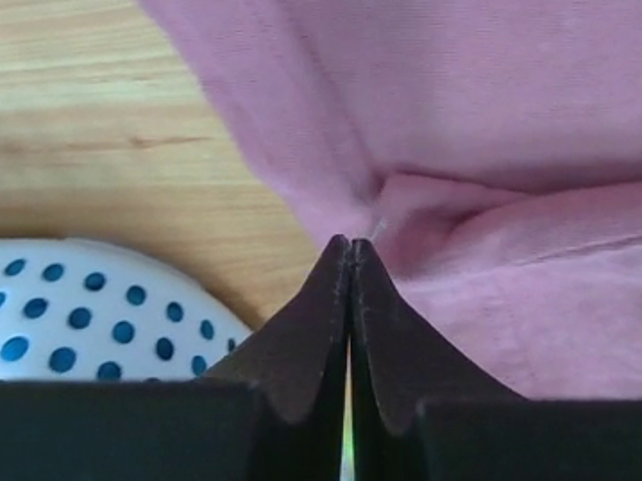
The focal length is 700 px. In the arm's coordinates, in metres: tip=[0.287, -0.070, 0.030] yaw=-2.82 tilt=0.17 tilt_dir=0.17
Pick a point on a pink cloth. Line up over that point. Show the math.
Pink cloth: pixel (548, 2)
Going straight down, the gripper lands at: (363, 195)
Error right in the image ≈ 0.031 m
Error up in the image ≈ 0.055 m
Image right, in the arm's axes = (cos(yaw), sin(yaw)) = (cos(-2.82), sin(-2.82)) = (-0.949, -0.316)
Image up, in the arm's axes = (-sin(yaw), cos(yaw)) = (0.316, -0.949)
Move = error right × image right + error up × image up = 0.031 × (-0.949, -0.316) + 0.055 × (0.316, -0.949) = (-0.012, -0.062) m
Target = tip + move = (0.287, -0.070) + (-0.012, -0.062) = (0.275, -0.132) m
Length of the move = √((-0.012)² + (-0.062)²) = 0.063 m
Lined up already (within 0.02 m)? 0.063 ≥ 0.02, so no
